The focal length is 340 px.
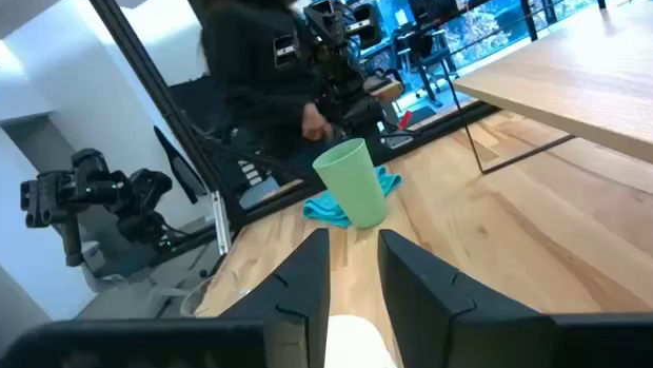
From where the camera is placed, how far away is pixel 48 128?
145.84 inches

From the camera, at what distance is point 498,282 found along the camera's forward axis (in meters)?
0.319

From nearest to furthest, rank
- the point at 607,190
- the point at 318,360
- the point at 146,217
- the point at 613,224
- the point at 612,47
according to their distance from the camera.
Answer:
the point at 318,360 → the point at 612,47 → the point at 613,224 → the point at 607,190 → the point at 146,217

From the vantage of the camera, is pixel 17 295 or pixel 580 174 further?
pixel 17 295

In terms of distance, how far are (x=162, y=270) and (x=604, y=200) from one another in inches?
35.87

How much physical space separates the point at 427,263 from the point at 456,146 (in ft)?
2.028

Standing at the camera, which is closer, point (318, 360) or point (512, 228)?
point (318, 360)

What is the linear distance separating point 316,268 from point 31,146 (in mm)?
4552

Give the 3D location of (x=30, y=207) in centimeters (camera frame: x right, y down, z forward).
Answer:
(-67.8, 5.3, 78.1)

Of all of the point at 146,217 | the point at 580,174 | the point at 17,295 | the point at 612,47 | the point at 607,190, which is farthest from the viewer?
the point at 17,295

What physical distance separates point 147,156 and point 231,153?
3610 millimetres

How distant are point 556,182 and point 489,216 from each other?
3.58 inches

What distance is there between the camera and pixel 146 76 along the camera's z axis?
0.720 metres

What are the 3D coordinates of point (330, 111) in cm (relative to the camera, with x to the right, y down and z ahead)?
(0.8, -15.5, 73.3)

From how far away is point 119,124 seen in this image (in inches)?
148.52

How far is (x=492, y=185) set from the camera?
0.472 m

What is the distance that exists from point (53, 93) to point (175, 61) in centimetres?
135.2

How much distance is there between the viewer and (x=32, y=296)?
2.811 metres

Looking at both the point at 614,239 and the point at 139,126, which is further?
the point at 139,126

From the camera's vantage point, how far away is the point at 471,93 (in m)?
0.395

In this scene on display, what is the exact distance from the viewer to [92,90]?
365.0 centimetres

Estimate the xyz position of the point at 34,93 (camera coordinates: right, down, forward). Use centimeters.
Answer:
(-308.7, -95.6, 361.5)

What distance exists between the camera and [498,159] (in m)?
0.527
